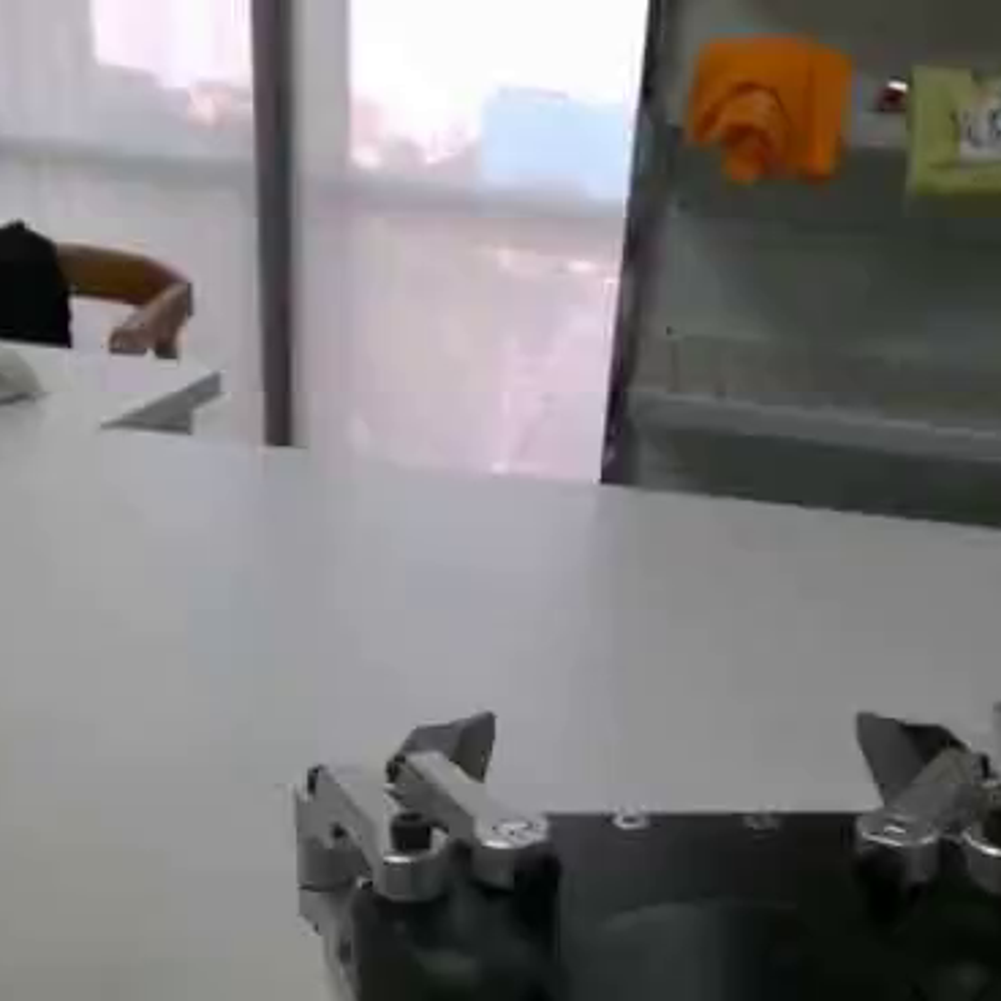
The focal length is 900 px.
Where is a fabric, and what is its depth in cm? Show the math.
Position in the image: (771, 91)
Edges: (689, 111), (847, 111)
Apparent span = 847 - 689 = 158 px
Physical span ≈ 18.3 cm
Distance from the camera = focal length × physical span / apparent span = 900 × 18.3 / 158 = 104.2 cm
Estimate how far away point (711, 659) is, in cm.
42.6
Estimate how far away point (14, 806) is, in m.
0.288
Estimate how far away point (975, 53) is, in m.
1.375
